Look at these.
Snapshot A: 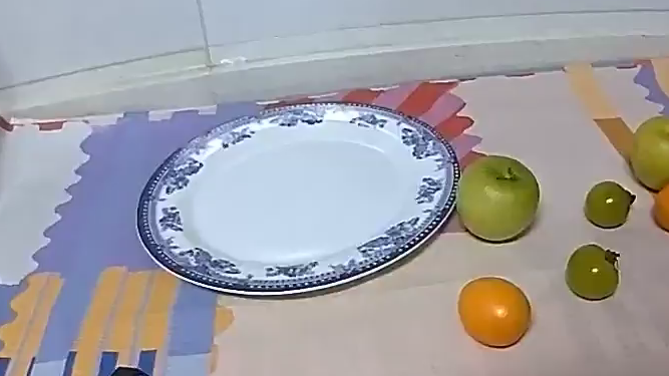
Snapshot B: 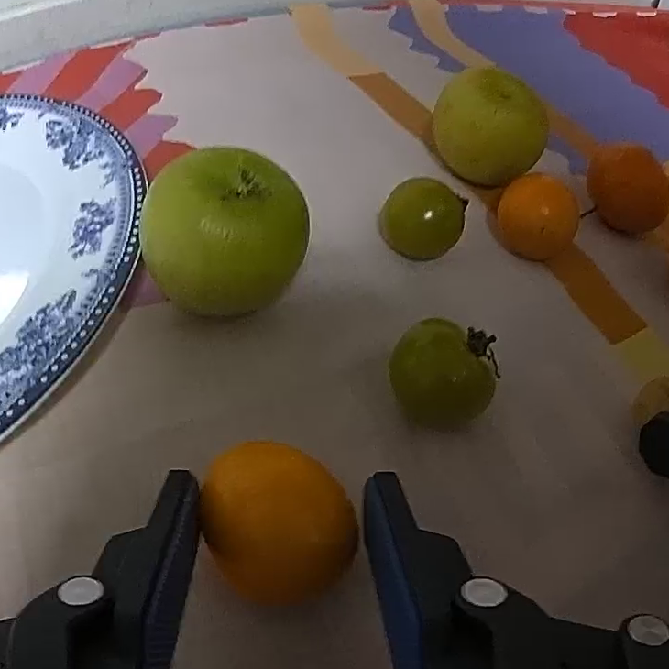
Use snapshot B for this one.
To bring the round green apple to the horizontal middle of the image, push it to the right.
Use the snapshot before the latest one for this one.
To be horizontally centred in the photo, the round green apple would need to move left.
